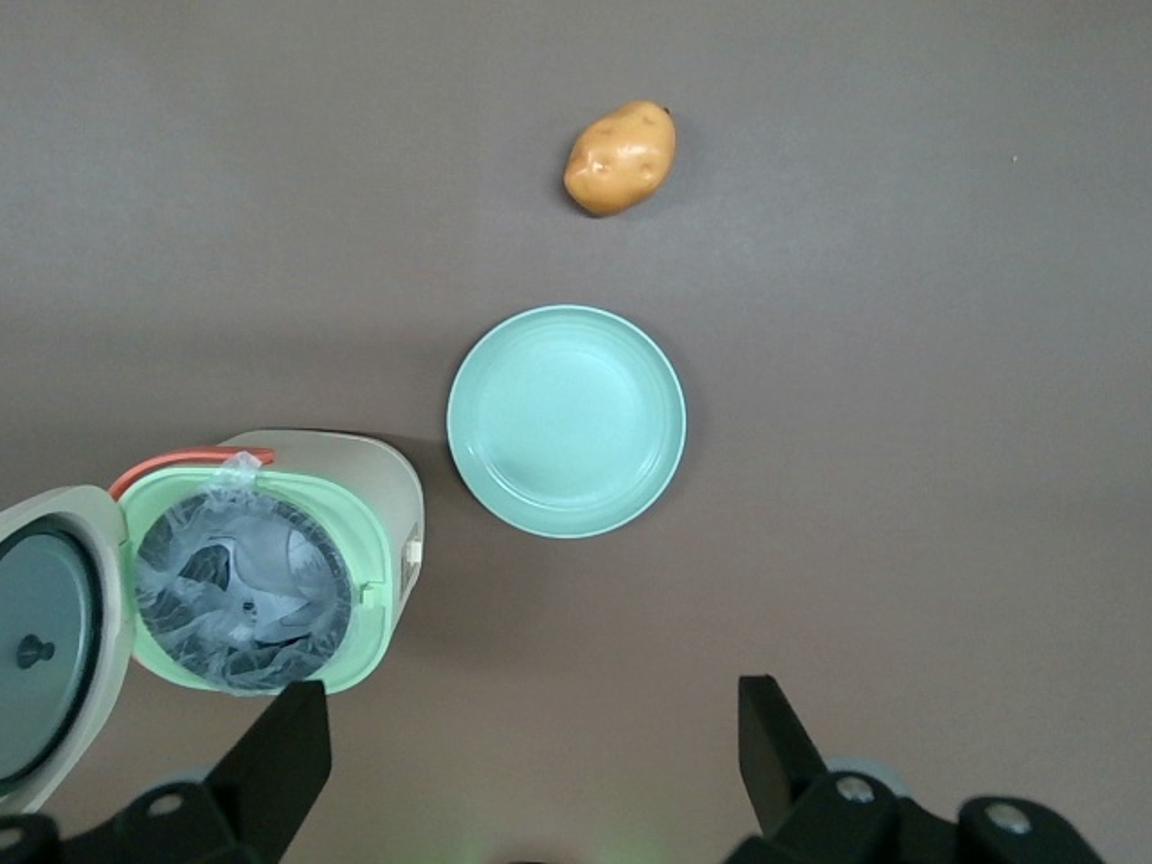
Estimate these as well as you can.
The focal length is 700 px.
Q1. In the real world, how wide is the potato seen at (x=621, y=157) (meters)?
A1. 0.091

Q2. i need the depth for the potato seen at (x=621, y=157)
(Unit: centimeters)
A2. 51.2

